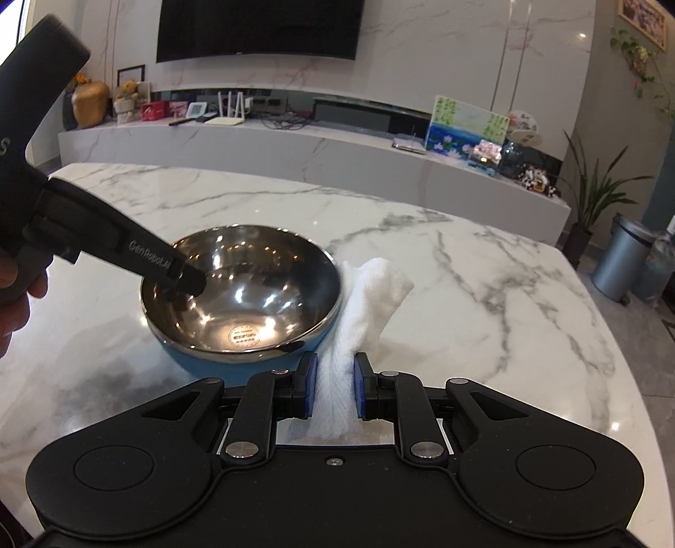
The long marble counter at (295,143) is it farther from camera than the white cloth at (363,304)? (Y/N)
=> Y
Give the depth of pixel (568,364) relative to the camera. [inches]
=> 10.2
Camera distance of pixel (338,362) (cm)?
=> 13.5
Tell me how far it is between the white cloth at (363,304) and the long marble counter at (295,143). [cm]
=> 137.5
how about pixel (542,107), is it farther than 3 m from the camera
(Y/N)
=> N
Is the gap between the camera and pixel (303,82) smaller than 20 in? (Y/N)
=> N
